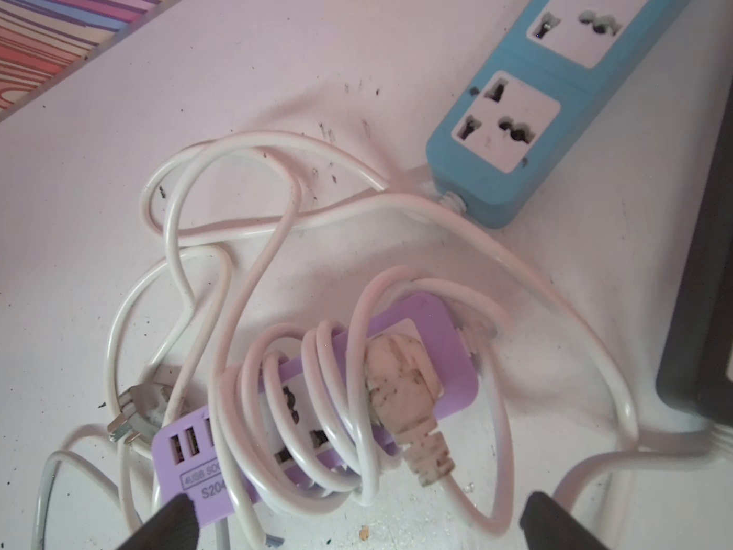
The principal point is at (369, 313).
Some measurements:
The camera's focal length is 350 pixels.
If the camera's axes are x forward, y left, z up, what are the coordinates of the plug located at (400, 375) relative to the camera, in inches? (4.9, -0.6, -0.8)
